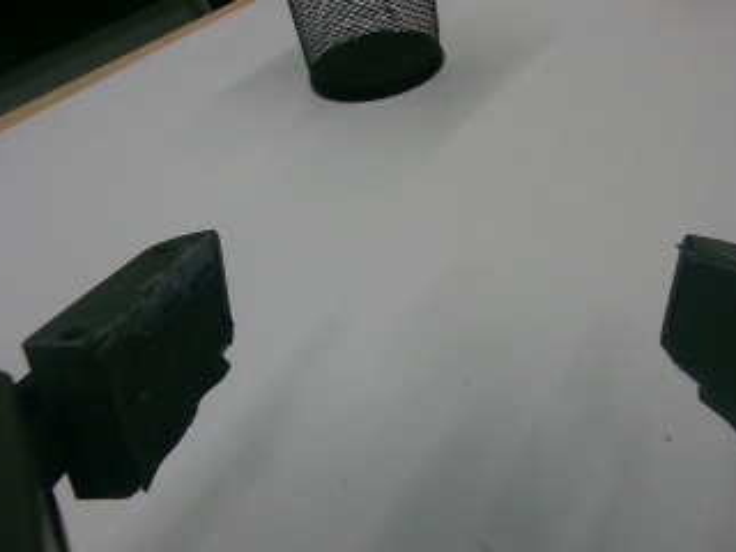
Between point (150, 40) and point (373, 286), the one that comes first in depth is point (373, 286).
The distance between the lens and point (576, 366) is 14 cm.
Point (373, 286) and point (355, 35) sit about 16 cm from each other.
With point (399, 290) set to zero depth, point (461, 196) sits at 3 cm.
